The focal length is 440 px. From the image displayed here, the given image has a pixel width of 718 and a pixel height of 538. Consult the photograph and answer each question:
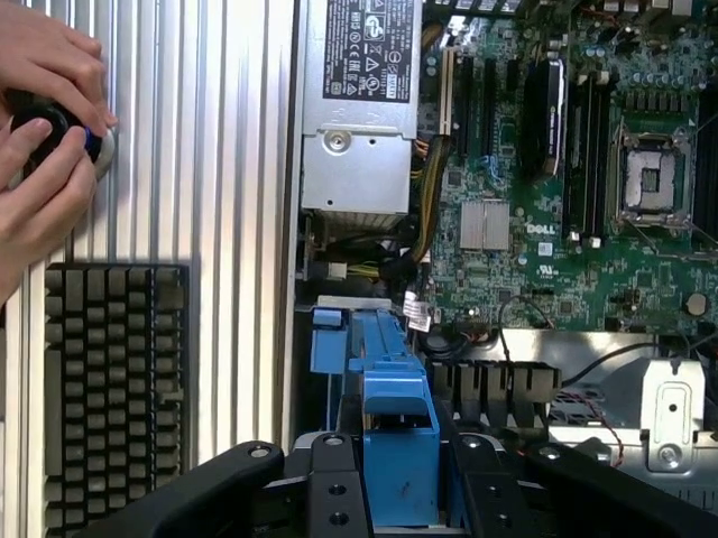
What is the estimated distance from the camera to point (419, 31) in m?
0.26

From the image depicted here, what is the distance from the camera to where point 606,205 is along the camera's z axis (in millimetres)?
407

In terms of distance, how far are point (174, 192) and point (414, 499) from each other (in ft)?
1.28

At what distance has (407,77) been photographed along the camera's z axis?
256mm

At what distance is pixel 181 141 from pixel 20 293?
8.43 inches

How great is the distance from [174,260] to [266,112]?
16.8 centimetres

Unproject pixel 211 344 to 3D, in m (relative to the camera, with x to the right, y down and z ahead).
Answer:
(-0.143, 0.069, 0.429)

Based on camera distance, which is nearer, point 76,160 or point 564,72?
point 564,72

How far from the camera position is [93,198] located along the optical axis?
0.42 metres

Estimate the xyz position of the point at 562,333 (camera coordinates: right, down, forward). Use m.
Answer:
(0.197, 0.057, 0.423)

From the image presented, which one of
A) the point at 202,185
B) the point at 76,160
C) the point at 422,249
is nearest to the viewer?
the point at 422,249

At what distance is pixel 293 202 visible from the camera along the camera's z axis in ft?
0.83

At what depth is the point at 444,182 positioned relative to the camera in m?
0.41

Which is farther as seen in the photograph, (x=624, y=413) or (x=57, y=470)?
(x=57, y=470)

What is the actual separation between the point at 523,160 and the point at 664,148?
0.14m

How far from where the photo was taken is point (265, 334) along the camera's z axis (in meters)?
0.43

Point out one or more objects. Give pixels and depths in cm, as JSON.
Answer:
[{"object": "keyboard", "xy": [112, 380], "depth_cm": 39.1}, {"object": "motherboard", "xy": [562, 201], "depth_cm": 40.8}, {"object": "disk", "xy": [398, 432], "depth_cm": 11.5}]

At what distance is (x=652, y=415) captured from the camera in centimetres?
33.1
